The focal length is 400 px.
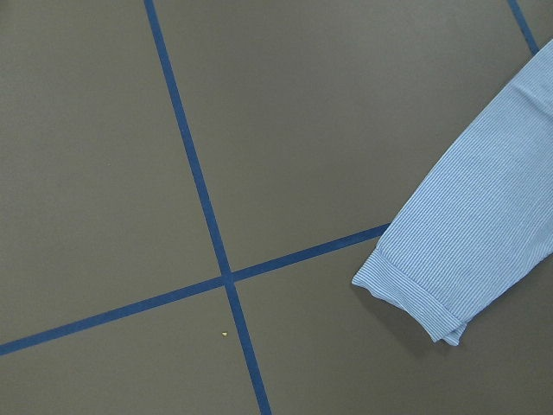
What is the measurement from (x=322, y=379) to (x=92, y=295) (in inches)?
9.44

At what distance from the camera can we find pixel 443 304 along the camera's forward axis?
390mm

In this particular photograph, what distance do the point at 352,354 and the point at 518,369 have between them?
0.535 feet

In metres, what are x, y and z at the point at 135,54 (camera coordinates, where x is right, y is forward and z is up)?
(-0.156, 0.441, 0.170)

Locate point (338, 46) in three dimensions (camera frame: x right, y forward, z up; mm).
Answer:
(68, 447, 182)

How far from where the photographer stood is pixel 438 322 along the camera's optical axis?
0.382 m

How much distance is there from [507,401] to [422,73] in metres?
0.345

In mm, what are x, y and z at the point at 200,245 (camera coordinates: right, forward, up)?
(-78, 406, -37)

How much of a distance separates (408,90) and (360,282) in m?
0.215

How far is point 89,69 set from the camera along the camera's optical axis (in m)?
0.438

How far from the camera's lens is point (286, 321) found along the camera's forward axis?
1.295 feet

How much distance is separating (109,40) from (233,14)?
141mm

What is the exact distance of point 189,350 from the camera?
0.389 metres

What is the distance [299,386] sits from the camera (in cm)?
38.4

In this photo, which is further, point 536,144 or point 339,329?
point 536,144

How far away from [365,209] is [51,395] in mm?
354

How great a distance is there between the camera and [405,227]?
16.11 inches

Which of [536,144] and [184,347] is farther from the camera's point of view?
[536,144]

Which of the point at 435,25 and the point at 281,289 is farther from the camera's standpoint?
the point at 435,25

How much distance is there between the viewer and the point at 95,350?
1.270 ft

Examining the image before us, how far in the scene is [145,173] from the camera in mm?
418
